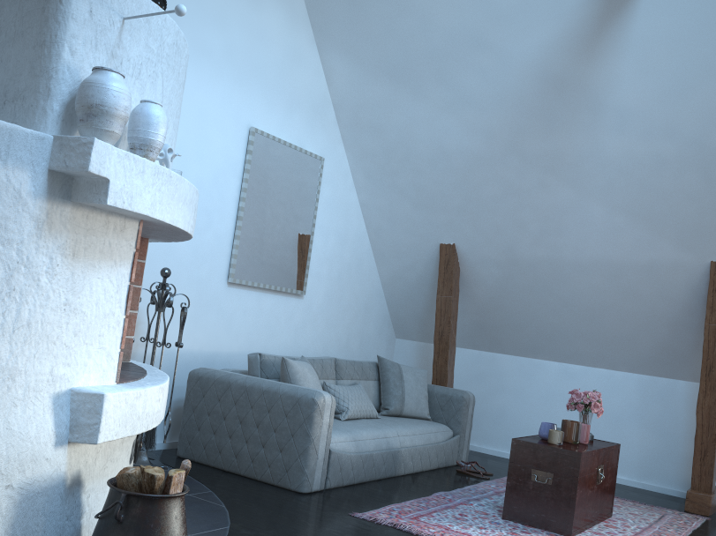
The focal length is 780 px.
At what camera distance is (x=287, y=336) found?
6.51 meters

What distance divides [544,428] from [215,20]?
3553 millimetres

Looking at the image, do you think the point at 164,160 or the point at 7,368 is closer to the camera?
the point at 7,368

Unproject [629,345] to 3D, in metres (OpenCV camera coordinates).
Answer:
(2.28, 0.65, 6.67)

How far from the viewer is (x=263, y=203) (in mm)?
6060

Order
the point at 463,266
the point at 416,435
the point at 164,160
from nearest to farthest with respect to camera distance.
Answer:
the point at 164,160
the point at 416,435
the point at 463,266

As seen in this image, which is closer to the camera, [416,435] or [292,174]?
[416,435]

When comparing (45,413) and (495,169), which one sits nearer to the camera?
(45,413)

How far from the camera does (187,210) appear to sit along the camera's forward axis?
360cm

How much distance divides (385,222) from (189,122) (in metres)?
2.43

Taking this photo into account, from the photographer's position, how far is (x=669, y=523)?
5.32 meters

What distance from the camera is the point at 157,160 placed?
3335 mm

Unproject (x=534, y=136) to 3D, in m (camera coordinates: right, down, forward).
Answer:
(1.34, -1.00, 6.02)

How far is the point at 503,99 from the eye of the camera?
5.97m

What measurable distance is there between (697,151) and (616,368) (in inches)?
86.4

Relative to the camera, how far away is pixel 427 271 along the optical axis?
289 inches

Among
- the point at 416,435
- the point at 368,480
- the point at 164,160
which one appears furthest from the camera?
the point at 416,435

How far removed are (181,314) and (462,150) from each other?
275 centimetres

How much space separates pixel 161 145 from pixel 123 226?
0.38m

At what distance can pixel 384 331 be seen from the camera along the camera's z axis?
786cm

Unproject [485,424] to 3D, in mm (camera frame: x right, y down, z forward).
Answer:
(1204, 1486, 7449)

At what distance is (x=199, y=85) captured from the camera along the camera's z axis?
543 centimetres

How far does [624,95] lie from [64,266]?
409 centimetres
